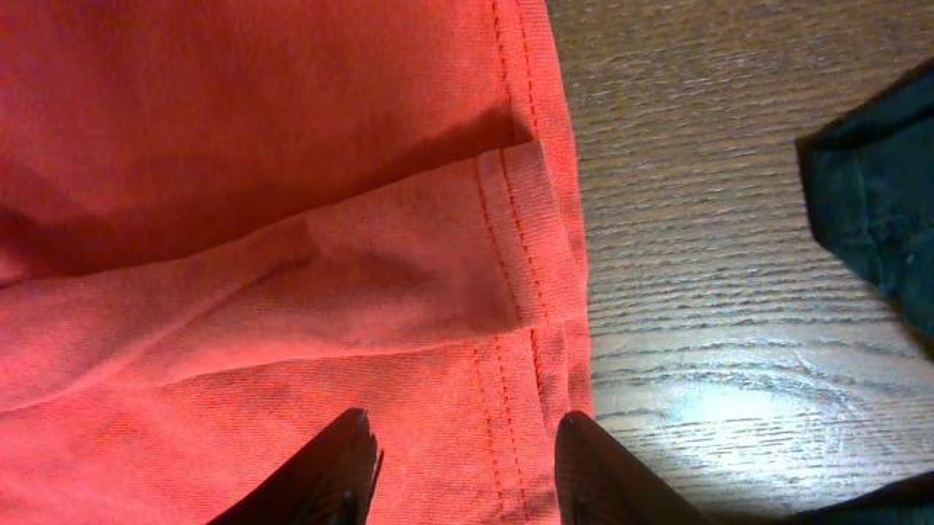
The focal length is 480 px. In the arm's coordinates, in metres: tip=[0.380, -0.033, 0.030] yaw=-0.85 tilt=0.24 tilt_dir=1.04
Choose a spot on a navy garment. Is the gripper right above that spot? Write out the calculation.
Navy garment: pixel (867, 158)
Where the gripper would land: (473, 359)
Error right in the image: about 0.091 m
Error up in the image: about 0.056 m
Image right, in the arm's axes = (cos(yaw), sin(yaw)) = (cos(-0.85), sin(-0.85)) = (0.660, -0.751)
Image up, in the arm's axes = (-sin(yaw), cos(yaw)) = (0.751, 0.660)
Move = error right * image right + error up * image up = 0.091 * (0.660, -0.751) + 0.056 * (0.751, 0.660) = (0.102, -0.031) m
Goal = tip + move = (0.380, -0.033) + (0.102, -0.031) = (0.482, -0.064) m
Length of the move = sqrt(0.102^2 + (-0.031)^2) = 0.107 m
Lined up (within 0.02 m)? 0.107 >= 0.02, so no
